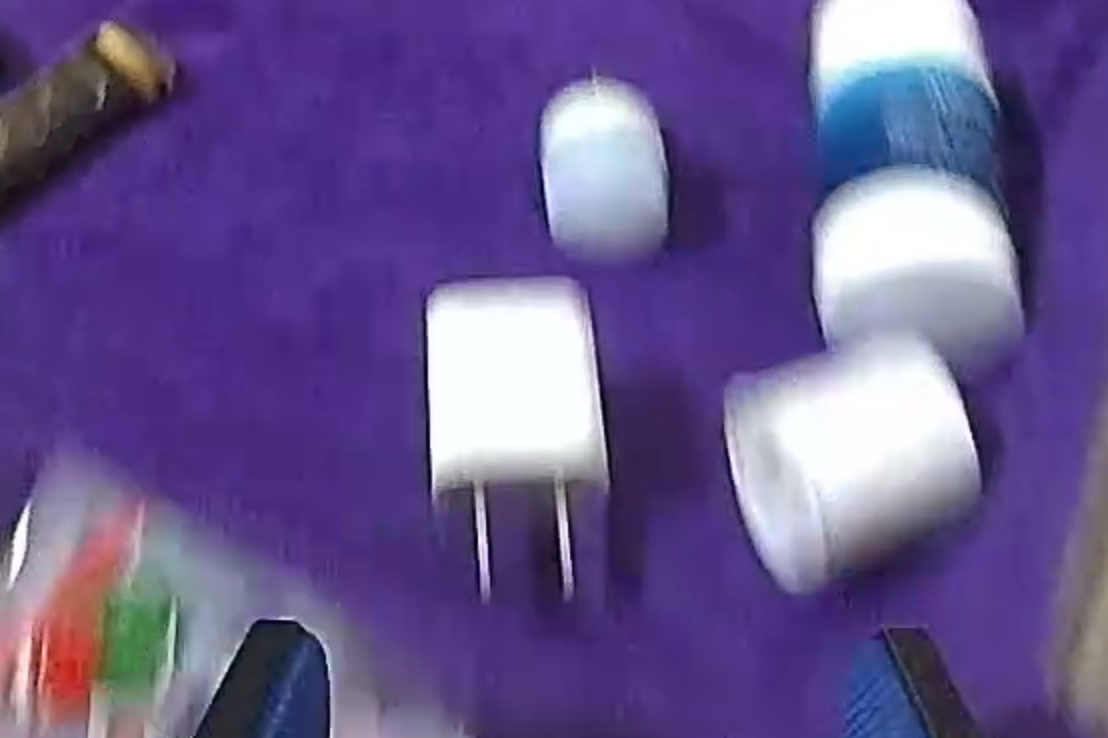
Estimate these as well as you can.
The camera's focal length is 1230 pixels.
Q1. Moving the tape roll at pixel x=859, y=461 the least distance sideways to touch a side border, which border, left or right, would it touch?
A1. Right.

Q2. With columns numbered from the left edge, is the column shift that would bring the tape roll to the centre negative or positive?
A2. Negative.

